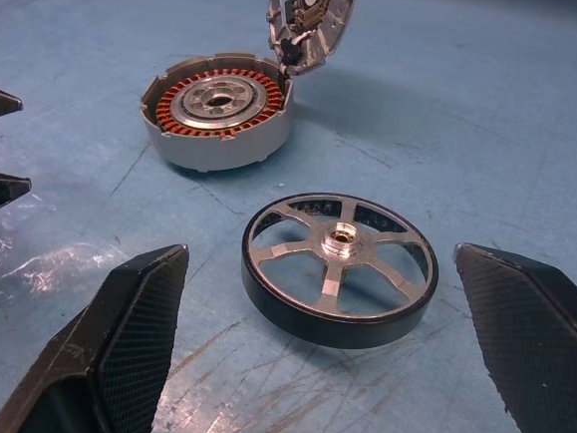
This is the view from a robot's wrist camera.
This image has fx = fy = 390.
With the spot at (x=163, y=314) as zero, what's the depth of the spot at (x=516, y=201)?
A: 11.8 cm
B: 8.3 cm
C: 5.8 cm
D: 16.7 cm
A
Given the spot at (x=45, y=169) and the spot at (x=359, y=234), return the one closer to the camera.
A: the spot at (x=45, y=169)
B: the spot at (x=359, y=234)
B
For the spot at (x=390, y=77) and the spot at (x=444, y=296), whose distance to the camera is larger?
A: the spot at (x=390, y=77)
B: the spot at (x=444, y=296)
A
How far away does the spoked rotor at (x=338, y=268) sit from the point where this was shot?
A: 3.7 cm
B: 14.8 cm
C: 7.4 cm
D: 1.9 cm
B
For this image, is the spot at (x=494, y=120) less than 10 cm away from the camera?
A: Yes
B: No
B
